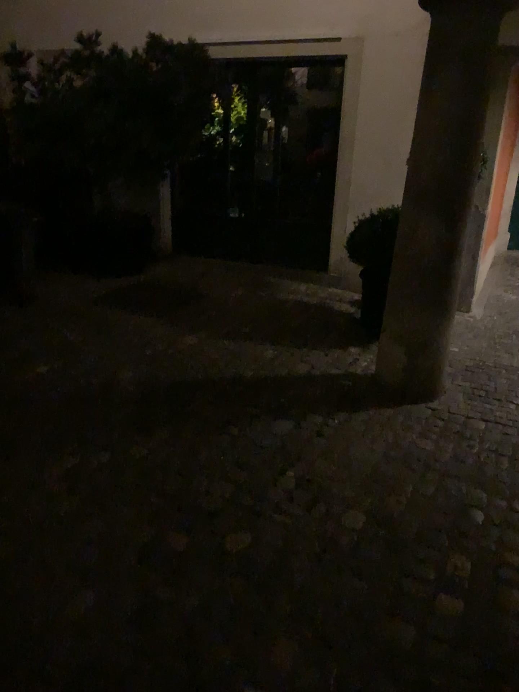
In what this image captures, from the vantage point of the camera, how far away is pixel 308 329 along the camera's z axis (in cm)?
444

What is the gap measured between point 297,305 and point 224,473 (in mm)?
2616

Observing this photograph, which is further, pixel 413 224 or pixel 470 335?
pixel 470 335

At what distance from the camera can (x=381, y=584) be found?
78.6 inches

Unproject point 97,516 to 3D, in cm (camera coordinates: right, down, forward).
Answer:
(-62, 69, 222)

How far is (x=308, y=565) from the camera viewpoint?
81.2 inches

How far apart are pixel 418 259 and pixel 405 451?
3.45ft

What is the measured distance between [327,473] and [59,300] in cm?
302

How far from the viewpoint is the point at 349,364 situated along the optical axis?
386 cm

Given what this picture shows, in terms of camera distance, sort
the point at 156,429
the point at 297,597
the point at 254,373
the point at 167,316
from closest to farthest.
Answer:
the point at 297,597 → the point at 156,429 → the point at 254,373 → the point at 167,316

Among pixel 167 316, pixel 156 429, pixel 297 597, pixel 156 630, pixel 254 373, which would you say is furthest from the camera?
pixel 167 316

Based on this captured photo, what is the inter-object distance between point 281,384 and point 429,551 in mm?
1545

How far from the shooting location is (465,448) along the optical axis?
292 centimetres

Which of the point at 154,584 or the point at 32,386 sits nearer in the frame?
the point at 154,584

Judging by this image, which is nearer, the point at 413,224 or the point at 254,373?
the point at 413,224

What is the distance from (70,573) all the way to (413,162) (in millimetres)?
2565

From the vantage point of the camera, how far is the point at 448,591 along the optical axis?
1.97 metres

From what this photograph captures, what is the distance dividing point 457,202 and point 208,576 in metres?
2.31

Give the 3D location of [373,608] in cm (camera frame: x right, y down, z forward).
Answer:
(38, 89, 189)

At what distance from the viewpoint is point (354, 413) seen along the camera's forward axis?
326 cm

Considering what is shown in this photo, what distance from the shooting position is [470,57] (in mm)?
2895

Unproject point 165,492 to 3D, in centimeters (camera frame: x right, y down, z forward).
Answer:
(-39, 64, 241)

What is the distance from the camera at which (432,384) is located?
3.42 meters
